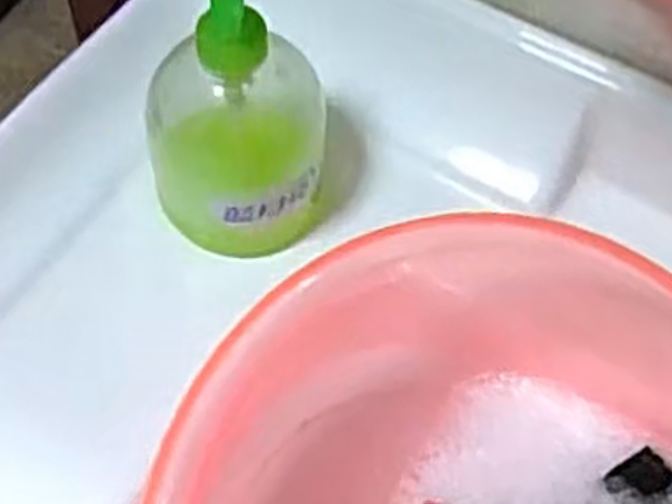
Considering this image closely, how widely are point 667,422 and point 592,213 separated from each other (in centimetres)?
12.0

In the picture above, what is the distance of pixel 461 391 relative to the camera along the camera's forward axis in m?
0.584

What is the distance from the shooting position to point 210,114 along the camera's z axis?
0.558m

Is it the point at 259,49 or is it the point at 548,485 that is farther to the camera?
the point at 548,485

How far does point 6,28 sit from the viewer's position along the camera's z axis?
65.68 inches

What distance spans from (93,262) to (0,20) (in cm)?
120.4

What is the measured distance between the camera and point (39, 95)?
58.2 cm

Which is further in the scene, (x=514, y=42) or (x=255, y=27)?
(x=514, y=42)

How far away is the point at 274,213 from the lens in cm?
54.2

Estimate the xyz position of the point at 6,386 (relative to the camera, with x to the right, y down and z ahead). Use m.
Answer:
(-0.154, 0.063, 0.533)

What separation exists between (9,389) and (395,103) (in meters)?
0.257

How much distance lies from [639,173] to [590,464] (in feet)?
0.496

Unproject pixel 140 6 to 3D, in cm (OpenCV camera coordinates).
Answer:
(-10.4, -13.1, 60.6)

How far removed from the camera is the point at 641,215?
0.599m

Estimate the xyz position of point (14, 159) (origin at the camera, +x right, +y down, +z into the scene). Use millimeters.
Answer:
(-160, -46, 567)

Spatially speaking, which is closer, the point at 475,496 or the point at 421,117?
the point at 475,496

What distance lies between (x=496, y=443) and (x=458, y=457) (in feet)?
0.066

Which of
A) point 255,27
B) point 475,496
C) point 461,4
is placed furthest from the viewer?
point 461,4

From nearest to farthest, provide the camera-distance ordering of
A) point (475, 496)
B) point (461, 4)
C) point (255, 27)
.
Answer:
point (255, 27), point (475, 496), point (461, 4)

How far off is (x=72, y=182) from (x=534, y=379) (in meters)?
0.252

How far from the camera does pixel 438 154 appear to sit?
62.7 cm

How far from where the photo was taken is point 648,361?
0.545 metres

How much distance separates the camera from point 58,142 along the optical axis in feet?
1.884
